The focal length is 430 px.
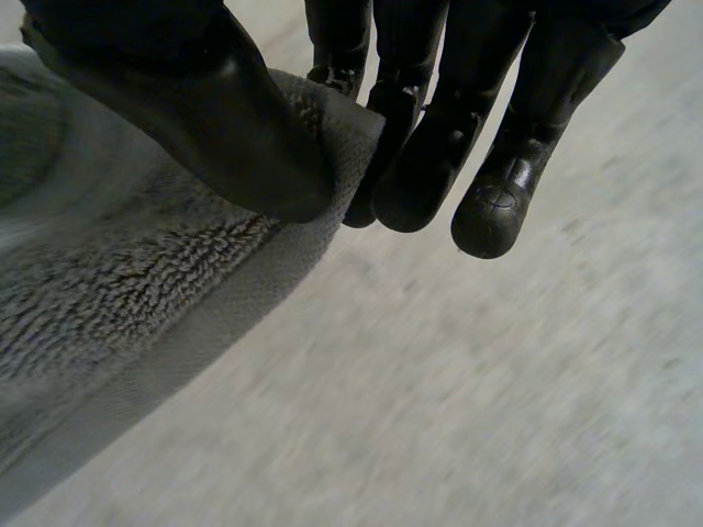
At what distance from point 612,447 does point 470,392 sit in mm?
196

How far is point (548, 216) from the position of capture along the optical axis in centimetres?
56.9

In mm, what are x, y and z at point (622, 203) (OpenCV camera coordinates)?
(371, -76, 579)

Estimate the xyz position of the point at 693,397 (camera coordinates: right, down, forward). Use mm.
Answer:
(447, 179, 554)

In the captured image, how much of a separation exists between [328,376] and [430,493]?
0.614ft

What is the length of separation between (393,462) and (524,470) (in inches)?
6.51

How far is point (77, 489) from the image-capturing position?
0.477 meters

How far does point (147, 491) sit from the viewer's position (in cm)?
48.7

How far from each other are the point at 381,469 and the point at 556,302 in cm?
30.3

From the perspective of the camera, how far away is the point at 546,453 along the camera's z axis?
1.754 feet

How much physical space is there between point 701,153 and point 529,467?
1.603 ft

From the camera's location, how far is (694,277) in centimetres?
57.5

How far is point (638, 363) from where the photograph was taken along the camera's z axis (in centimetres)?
55.6

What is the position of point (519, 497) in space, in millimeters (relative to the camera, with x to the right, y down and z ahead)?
(211, 293, 528)

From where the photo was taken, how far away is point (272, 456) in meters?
0.501

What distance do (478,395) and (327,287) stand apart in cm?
23.0

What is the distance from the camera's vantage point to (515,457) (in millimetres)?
532

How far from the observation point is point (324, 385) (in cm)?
51.5
